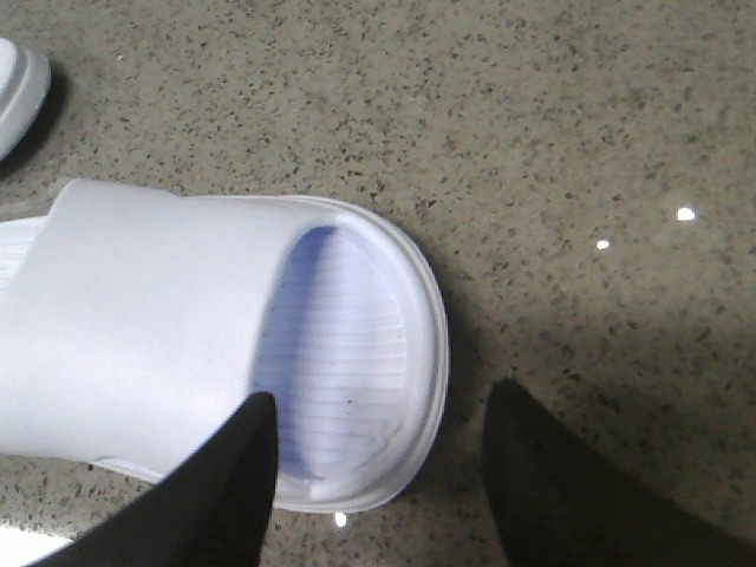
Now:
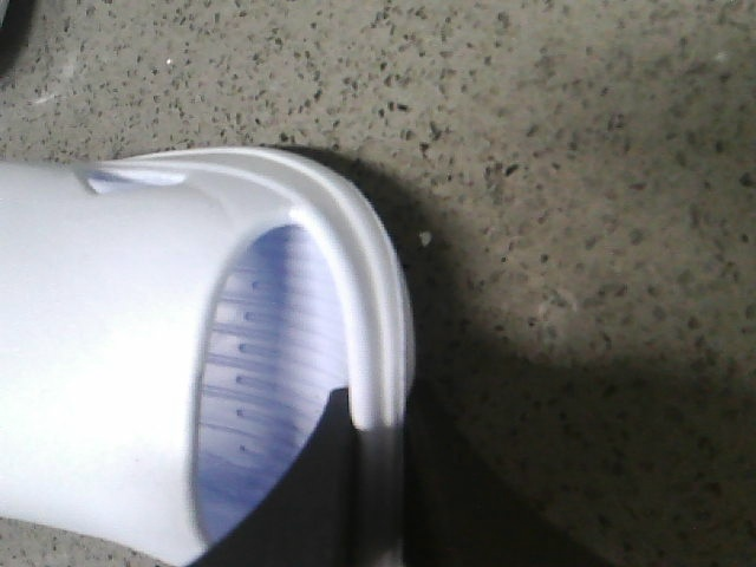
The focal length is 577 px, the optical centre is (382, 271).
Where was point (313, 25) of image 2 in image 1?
[293, 130]
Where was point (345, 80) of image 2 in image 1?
[316, 160]
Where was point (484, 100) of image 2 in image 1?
[412, 166]
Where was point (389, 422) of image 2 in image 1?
moved
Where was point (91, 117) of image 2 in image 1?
hidden
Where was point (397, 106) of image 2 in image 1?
[354, 173]
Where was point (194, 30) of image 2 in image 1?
[199, 136]
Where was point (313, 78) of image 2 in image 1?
[292, 160]
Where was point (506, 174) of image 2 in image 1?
[428, 206]
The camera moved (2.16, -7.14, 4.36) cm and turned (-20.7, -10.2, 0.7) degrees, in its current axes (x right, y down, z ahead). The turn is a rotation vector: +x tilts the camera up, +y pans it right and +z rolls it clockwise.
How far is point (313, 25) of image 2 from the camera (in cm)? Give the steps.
In image 1: (293, 130)
Lens distortion: small
Without the rotation = (293, 130) rotated by (20.7, 10.2, -0.7) degrees = (388, -120)
Parallax in y = -120 - 25 = -145 px
Pixels from centre = -120 - 271 = -391 px
Depth = (focal length * move down - pixels from centre * move ahead) / parallax = (577 * (-7.14) - (-391) * 4.36) / (-145) = (-4119.78 - (-1704.76)) / (-145) = -2415.02 / (-145) = 16.7 cm
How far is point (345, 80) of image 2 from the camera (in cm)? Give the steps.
In image 1: (316, 160)
Lens distortion: small
Without the rotation = (316, 160) rotated by (20.7, 10.2, -0.7) degrees = (415, -83)
Parallax in y = -83 - 80 = -163 px
Pixels from centre = -83 - 271 = -354 px
Depth = (focal length * move down - pixels from centre * move ahead) / parallax = (577 * (-7.14) - (-354) * 4.36) / (-163) = (-4119.78 - (-1543.44)) / (-163) = -2576.34 / (-163) = 15.8 cm
